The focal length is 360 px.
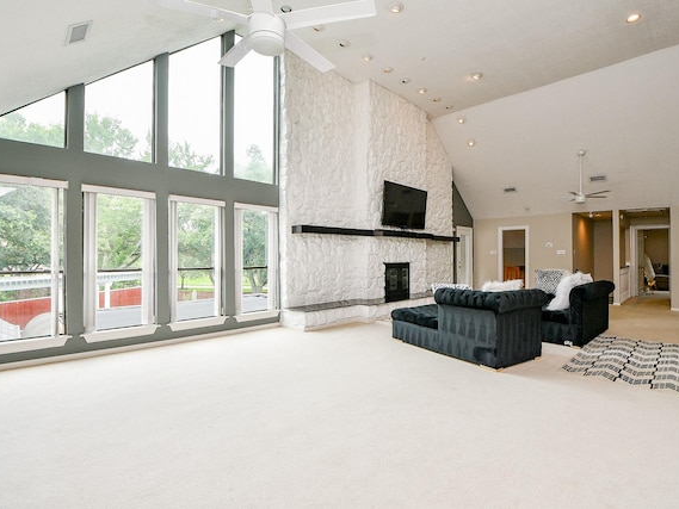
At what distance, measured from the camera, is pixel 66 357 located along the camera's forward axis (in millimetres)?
4245

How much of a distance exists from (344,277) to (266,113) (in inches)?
126

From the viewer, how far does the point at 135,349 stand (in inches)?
184

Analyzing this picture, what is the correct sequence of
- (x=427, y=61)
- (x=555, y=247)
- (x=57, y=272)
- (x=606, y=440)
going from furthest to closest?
(x=555, y=247) → (x=427, y=61) → (x=57, y=272) → (x=606, y=440)

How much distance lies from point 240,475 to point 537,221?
10.1 m

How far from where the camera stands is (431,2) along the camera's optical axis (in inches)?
174

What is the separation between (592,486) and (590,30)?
18.8 ft

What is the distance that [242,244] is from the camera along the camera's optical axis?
19.1 feet

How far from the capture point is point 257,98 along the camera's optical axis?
6.14m

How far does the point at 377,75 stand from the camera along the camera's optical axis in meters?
6.61

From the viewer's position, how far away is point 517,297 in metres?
3.72

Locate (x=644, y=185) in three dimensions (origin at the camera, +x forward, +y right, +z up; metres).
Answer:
(7.67, 6.66, 1.51)

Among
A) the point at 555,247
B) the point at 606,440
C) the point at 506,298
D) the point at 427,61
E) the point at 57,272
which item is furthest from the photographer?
the point at 555,247

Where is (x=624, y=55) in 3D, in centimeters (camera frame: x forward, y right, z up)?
(552, 447, 312)

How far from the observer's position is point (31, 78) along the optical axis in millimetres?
3799

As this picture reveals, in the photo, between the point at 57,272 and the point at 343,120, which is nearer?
the point at 57,272

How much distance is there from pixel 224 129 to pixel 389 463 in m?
5.26

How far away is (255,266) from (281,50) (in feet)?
11.9

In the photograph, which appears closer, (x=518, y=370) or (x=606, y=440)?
(x=606, y=440)

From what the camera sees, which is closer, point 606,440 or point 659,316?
point 606,440

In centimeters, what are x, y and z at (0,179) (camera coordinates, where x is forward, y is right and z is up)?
(389, -352, 78)

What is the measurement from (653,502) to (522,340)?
231 cm

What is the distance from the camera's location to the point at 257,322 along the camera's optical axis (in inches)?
232
